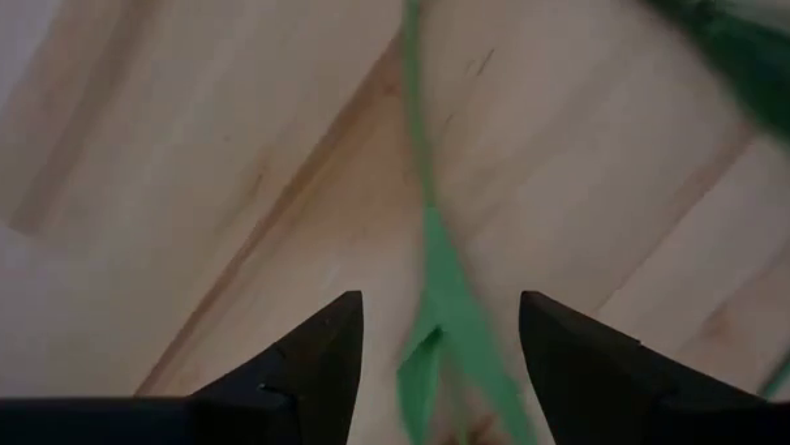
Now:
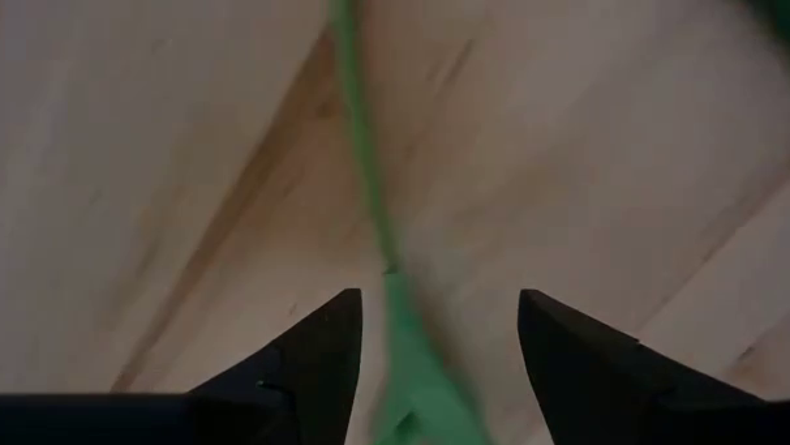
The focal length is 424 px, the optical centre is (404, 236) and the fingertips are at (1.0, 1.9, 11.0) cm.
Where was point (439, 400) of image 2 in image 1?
[462, 315]
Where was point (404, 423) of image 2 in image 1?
[430, 338]
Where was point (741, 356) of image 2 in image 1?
[710, 317]
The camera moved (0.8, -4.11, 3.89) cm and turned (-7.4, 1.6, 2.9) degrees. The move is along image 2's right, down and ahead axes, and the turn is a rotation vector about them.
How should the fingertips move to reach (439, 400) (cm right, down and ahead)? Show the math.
Match in image 1: (462, 315)
Lens distortion: small
With the camera's turn undone = (462, 315) rotated by (7.4, -1.6, -2.9) degrees = (452, 257)
Disparity in y = 257 − 400 = -143 px
Pixels from centre = 257 − 236 = 21 px
Depth = (focal length × move down − pixels from centre × move ahead) ÷ disparity = (424 × (-4.11) − 21 × 3.89) ÷ (-143) = (-1742.64 − 81.69) ÷ (-143) = -1824.33 ÷ (-143) = 12.8 cm
Right of the camera = (x − centre x) × depth ÷ focal length = (439 − 404) × 12.8 ÷ 424 = 1.1 cm
Down from the camera = (y − centre y) × depth ÷ focal length = (400 − 236) × 12.8 ÷ 424 = 5.0 cm
Offset = (right, down, depth) − fingertips = (1.1, 5.0, 12.8) − (1.0, 1.9, 11.0) = (0.1, 3.1, 1.8) cm
Between the fingers? no
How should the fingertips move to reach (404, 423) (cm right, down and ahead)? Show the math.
Match in image 1: (430, 338)
Lens distortion: small
With the camera's turn undone = (430, 338) rotated by (7.4, -1.6, -2.9) degrees = (421, 280)
Disparity in y = 280 − 423 = -143 px
Pixels from centre = 280 − 236 = 44 px
Depth = (focal length × move down − pixels from centre × move ahead) ÷ disparity = (424 × (-4.11) − 44 × 3.89) ÷ (-143) = (-1742.64 − 171.16) ÷ (-143) = -1913.8 ÷ (-143) = 13.4 cm
Right of the camera = (x − centre x) × depth ÷ focal length = (404 − 404) × 13.4 ÷ 424 = 0.0 cm
Down from the camera = (y − centre y) × depth ÷ focal length = (423 − 236) × 13.4 ÷ 424 = 5.9 cm
Offset = (right, down, depth) − fingertips = (0.0, 5.9, 13.4) − (1.0, 1.9, 11.0) = (-1.0, 4.0, 2.4) cm
Between the fingers? no
